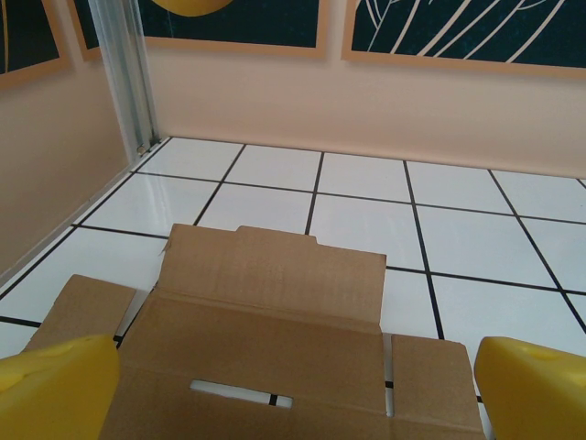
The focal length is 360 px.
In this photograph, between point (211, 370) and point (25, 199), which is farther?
point (25, 199)

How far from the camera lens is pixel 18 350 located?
21.5 centimetres

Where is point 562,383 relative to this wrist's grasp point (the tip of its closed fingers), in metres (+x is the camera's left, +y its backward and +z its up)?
(-0.050, 0.026, 0.004)

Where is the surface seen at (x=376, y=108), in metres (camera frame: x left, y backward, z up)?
(-0.106, -0.450, 0.141)

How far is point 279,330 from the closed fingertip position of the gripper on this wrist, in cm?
14.5

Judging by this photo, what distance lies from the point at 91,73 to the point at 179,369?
35.6 cm

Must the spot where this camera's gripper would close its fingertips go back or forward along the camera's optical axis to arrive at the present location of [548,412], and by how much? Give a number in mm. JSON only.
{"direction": "back", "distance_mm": 24}

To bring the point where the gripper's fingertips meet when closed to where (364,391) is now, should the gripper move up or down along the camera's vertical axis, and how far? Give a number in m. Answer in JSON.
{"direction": "down", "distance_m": 0.061}

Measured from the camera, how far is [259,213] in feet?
1.119

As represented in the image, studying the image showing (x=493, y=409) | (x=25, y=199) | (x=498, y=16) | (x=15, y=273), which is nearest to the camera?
(x=493, y=409)

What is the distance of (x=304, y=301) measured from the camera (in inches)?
9.63

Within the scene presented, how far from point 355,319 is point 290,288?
0.157ft

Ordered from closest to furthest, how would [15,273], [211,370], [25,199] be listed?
[211,370] < [15,273] < [25,199]

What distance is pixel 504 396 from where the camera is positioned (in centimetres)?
8.3

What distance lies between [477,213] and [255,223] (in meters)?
0.218

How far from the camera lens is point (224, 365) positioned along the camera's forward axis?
21.2cm

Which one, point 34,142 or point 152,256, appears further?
point 34,142

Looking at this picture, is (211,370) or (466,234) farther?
(466,234)

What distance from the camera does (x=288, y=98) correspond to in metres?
0.460

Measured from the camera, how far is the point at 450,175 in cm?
41.4

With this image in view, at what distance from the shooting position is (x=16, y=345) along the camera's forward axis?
0.218m

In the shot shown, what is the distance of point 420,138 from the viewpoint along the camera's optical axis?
461 millimetres

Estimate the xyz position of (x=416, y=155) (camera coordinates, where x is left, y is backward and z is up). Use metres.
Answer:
(-0.164, -0.474, 0.087)

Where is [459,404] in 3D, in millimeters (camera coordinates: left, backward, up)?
(-93, -198, -101)

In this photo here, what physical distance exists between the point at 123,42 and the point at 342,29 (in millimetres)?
259

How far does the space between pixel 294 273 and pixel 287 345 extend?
4.7cm

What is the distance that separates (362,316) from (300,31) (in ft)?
1.099
